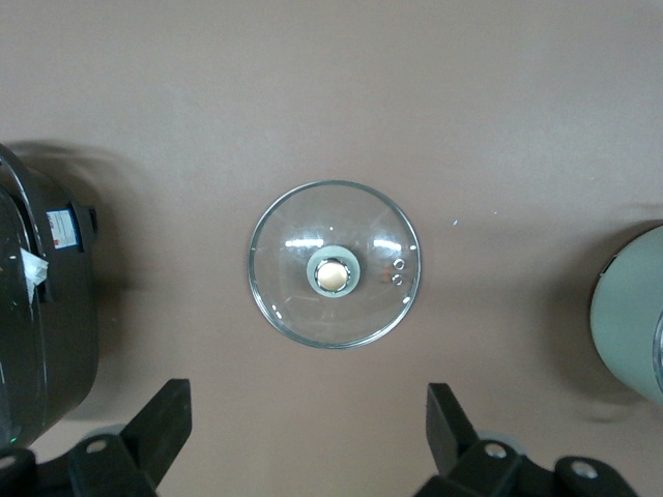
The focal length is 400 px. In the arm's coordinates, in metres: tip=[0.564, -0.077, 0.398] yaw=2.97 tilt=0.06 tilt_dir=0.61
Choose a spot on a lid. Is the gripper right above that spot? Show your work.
Lid: at (335, 259)
Where the gripper would land: (337, 268)
Error right in the picture ≈ -0.003 m
Error up in the picture ≈ 0.010 m
Picture right, in the arm's axes = (cos(yaw), sin(yaw)) = (cos(2.97), sin(2.97)) = (-0.985, 0.171)
Picture up, in the arm's axes = (-sin(yaw), cos(yaw)) = (-0.171, -0.985)
Move = error right × picture right + error up × picture up = -0.003 × (-0.985, 0.171) + 0.010 × (-0.171, -0.985) = (0.001, -0.010) m
New position = tip + move = (0.564, -0.077) + (0.001, -0.010) = (0.565, -0.087) m
Distance to move = √(0.001² + (-0.010)²) = 0.010 m
Lined up (within 0.02 m)? 0.010 < 0.02, so yes
